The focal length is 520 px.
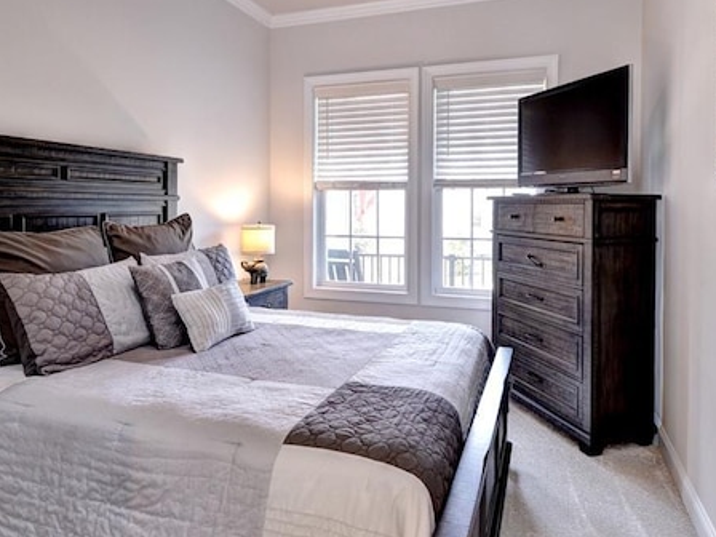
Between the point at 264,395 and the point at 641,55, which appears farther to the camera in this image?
the point at 641,55

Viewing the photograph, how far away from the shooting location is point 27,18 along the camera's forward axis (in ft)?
8.15

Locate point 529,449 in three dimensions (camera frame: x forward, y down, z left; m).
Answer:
(2.80, 0.97, -0.93)

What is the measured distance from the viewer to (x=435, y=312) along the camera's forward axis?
4.13m

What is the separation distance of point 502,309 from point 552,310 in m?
0.50

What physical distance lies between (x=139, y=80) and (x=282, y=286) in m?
1.62

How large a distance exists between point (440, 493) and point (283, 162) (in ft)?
12.0

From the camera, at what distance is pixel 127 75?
9.98ft

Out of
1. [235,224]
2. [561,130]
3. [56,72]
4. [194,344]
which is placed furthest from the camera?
[235,224]

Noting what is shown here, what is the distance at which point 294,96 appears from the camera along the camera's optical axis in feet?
14.5

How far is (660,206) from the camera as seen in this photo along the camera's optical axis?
289cm

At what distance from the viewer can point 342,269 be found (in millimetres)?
4497

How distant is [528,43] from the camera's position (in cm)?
367

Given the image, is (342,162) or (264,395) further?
(342,162)

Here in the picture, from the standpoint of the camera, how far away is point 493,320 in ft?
11.6

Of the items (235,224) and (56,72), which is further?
(235,224)

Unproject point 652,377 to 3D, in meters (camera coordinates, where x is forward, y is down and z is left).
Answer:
(2.91, 0.62, -1.68)

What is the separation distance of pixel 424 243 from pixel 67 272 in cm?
263

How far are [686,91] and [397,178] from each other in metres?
2.22

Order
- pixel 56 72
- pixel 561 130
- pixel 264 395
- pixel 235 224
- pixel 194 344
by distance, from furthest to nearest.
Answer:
1. pixel 235 224
2. pixel 561 130
3. pixel 56 72
4. pixel 194 344
5. pixel 264 395

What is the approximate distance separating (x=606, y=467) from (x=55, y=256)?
108 inches

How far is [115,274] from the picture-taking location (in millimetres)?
2209

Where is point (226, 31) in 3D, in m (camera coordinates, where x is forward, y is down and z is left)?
(3.88, -1.80, 1.00)
